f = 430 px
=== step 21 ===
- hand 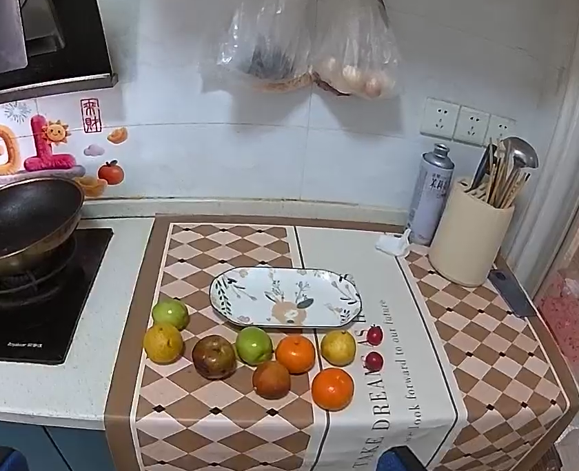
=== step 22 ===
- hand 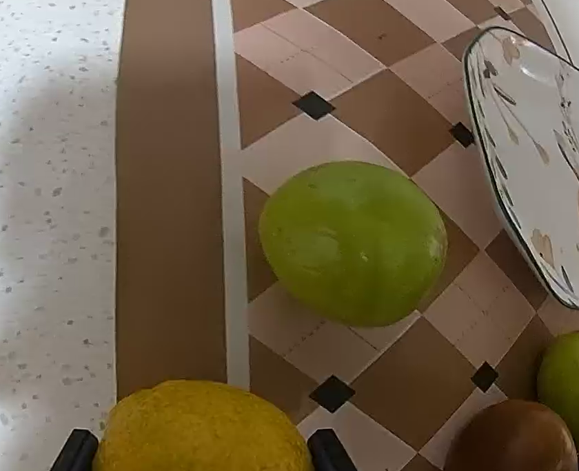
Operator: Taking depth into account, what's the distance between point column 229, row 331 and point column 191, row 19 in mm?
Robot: approx. 141 mm
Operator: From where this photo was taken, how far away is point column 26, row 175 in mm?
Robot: approx. 140 mm
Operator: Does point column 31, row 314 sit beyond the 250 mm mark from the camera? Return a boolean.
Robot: false
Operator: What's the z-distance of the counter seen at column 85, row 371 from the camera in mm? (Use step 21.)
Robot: approx. 588 mm
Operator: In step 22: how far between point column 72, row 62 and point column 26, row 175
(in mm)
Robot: approx. 55 mm
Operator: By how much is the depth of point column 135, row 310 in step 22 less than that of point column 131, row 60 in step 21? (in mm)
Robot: 646 mm
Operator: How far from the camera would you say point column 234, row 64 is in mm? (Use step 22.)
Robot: approx. 176 mm
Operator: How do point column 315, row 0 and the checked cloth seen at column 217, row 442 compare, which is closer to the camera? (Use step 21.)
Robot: the checked cloth seen at column 217, row 442
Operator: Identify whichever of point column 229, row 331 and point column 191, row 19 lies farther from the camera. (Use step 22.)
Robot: point column 191, row 19
